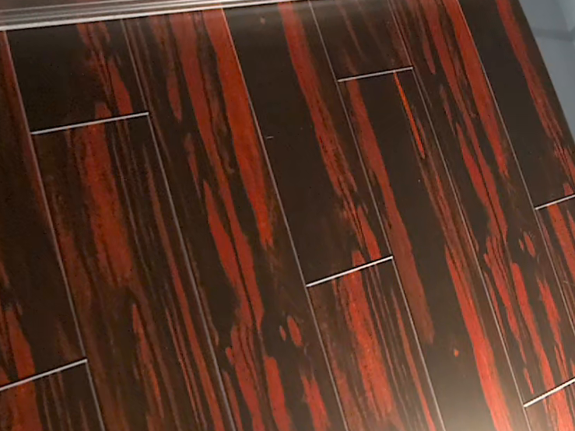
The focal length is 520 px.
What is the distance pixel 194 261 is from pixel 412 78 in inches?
14.06

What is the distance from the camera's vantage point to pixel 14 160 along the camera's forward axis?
2.045 ft

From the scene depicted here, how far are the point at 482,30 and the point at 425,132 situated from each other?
19.1 centimetres

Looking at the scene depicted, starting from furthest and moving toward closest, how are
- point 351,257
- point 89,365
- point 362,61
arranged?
point 362,61 > point 351,257 > point 89,365

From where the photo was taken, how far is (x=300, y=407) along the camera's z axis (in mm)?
602

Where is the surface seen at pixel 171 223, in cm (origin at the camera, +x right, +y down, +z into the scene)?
(-11.7, 0.9, 62.5)

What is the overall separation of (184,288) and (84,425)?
0.487ft

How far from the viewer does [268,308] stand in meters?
0.618

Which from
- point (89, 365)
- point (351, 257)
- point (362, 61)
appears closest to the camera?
point (89, 365)

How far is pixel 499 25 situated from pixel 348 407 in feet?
1.821

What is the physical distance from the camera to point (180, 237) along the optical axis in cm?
62.3

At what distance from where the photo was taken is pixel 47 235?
2.004 ft

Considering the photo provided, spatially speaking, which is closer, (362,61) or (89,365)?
(89,365)

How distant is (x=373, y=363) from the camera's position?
0.618 metres

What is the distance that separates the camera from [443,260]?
651mm

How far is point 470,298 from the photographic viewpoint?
646 millimetres

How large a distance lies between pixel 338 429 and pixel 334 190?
0.861 ft

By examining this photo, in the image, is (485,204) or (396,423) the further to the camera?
(485,204)

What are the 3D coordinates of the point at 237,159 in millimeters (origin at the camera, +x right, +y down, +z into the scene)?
(-50, -61, 649)

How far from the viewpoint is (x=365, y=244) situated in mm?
644

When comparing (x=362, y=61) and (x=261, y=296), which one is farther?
(x=362, y=61)

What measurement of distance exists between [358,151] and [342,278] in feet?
0.503

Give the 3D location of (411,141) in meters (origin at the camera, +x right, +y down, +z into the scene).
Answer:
(0.168, -0.091, 0.680)
